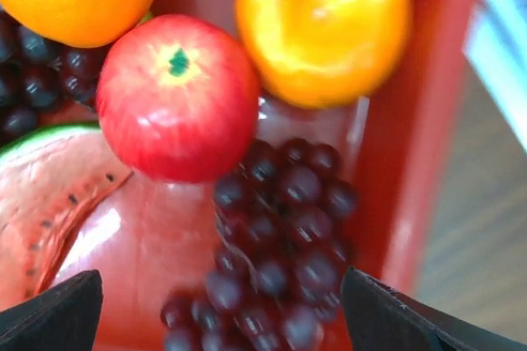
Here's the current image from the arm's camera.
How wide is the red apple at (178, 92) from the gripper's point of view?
approx. 7.0 centimeters

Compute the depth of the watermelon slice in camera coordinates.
approx. 23.7 centimeters

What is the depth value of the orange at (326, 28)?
approx. 18.0 centimeters

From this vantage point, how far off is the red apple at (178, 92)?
approx. 17.1 centimeters

